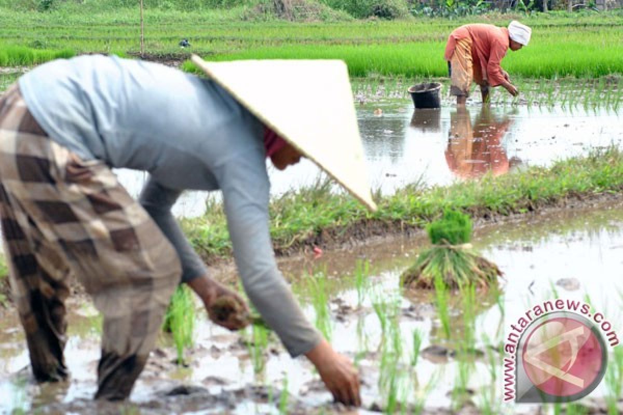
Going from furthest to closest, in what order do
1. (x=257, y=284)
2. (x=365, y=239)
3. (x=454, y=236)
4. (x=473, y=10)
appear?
(x=473, y=10)
(x=365, y=239)
(x=454, y=236)
(x=257, y=284)

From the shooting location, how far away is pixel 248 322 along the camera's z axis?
20.4 ft

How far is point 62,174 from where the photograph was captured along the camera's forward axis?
5391mm

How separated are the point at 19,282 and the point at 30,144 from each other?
879 millimetres

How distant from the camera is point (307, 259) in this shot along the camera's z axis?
396 inches

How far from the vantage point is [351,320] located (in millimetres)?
7992

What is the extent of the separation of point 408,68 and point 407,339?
22.4 metres

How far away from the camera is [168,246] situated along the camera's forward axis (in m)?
5.79

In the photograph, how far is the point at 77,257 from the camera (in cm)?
564

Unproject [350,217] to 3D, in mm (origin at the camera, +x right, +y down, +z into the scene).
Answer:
(200, 50, 10742)

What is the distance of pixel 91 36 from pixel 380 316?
126ft

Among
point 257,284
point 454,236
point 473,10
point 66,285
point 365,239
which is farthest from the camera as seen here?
point 473,10

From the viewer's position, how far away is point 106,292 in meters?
5.71

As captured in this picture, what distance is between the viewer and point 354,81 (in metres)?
29.6

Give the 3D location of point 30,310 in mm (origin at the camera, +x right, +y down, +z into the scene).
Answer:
(-854, 315, 6332)

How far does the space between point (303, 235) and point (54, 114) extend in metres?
4.86

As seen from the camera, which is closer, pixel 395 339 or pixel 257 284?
pixel 257 284

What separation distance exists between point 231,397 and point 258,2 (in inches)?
2446

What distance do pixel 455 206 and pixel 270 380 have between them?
4.87 meters

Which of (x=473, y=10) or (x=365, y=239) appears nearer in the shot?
(x=365, y=239)

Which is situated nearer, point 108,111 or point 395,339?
point 108,111

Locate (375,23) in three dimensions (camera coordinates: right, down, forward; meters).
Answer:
(1.75, -5.05, 57.12)

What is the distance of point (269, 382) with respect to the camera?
6.71 metres
